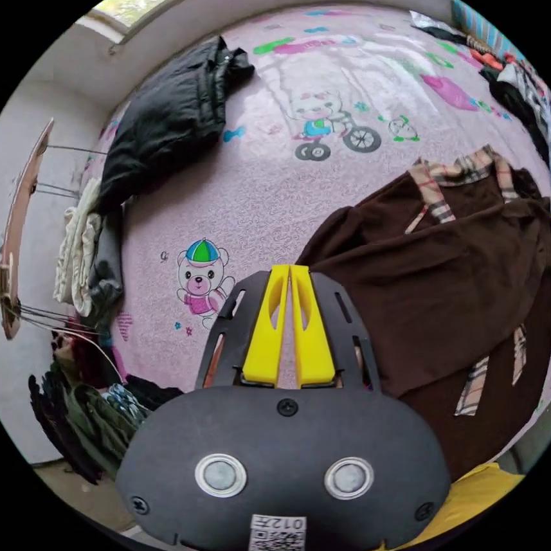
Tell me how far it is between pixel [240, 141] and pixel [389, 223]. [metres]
0.291 m
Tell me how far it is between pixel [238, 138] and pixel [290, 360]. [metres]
0.389 m
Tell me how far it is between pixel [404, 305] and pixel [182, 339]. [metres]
0.362 m
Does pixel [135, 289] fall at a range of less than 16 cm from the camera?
no
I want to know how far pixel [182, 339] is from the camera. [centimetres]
30.1 cm
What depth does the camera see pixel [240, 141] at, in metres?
0.276 m
